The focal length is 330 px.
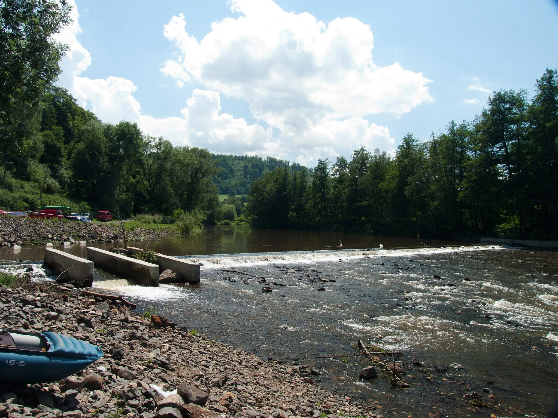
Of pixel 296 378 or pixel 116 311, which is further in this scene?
pixel 116 311

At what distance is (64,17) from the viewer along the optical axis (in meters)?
11.9

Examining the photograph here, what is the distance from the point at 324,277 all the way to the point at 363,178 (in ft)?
187

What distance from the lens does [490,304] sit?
14062mm

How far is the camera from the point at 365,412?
19.4ft

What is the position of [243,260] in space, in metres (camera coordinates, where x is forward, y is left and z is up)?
(22.92, 2.43, -3.51)

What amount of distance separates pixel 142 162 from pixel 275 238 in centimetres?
3065

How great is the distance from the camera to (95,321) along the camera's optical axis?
330 inches

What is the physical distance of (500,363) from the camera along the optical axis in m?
8.39

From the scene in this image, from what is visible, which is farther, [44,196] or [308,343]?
[44,196]

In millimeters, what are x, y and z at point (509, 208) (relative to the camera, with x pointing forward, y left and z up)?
(46562, -32125, 133)

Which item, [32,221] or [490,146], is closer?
[32,221]

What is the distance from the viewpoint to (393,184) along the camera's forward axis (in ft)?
208

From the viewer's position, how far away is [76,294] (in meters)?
12.1

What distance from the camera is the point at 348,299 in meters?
14.1

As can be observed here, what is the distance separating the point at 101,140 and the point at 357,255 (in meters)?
46.0

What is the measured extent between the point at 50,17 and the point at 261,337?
12928mm

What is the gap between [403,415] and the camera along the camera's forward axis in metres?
5.96

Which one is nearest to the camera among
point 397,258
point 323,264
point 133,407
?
point 133,407

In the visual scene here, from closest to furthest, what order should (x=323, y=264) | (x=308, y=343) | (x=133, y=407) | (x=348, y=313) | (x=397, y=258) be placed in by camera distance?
1. (x=133, y=407)
2. (x=308, y=343)
3. (x=348, y=313)
4. (x=323, y=264)
5. (x=397, y=258)

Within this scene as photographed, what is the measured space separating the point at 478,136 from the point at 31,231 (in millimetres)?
54372

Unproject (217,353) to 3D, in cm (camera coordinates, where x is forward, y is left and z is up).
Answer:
(782, 145, -338)

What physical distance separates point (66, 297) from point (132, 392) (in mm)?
7430
